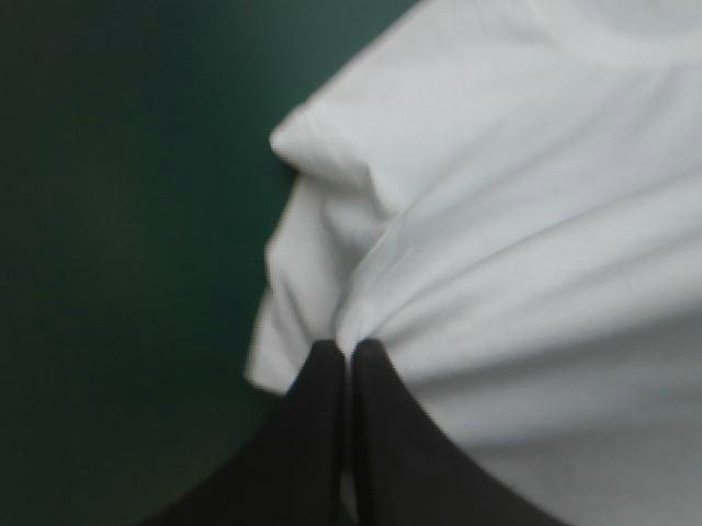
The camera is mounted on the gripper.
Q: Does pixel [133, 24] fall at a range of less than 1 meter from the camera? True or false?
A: true
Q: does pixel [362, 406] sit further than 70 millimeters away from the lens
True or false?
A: true
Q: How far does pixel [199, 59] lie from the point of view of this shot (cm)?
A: 37 centimeters.
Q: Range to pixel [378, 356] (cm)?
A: Depth: 11 centimeters.
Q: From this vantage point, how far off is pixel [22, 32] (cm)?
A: About 41 centimeters.
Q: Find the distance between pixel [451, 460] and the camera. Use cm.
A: It's 7 centimeters away.
